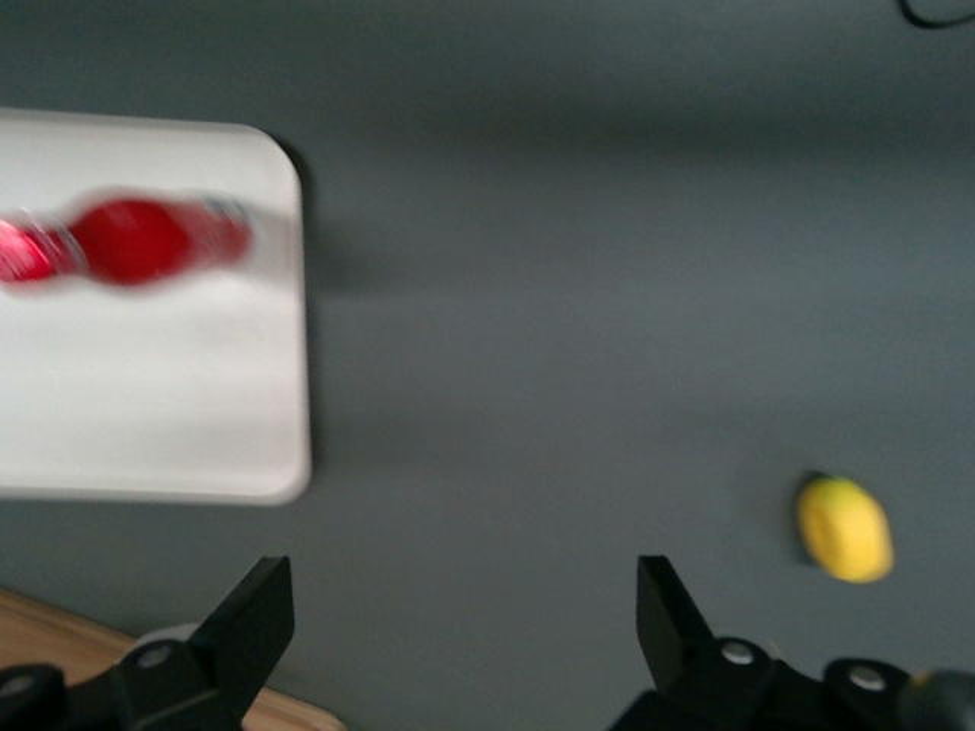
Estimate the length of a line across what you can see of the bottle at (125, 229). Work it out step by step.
Actual size ~ 4.0 cm
Opposite edges: (125, 197), (125, 285)
Size in pixels = 285 - 197 = 88 px
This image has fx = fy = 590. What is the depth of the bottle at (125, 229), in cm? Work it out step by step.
Distance = focal length * actual size / size in pixels = 590 * 4.0 / 88 = 26.8 cm
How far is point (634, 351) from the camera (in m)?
0.428
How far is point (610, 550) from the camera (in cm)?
47.4
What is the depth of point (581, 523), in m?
0.466
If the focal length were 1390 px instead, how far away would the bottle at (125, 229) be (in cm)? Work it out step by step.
Distance = focal length * actual size / size in pixels = 1390 * 4.0 / 88 = 63.2 cm
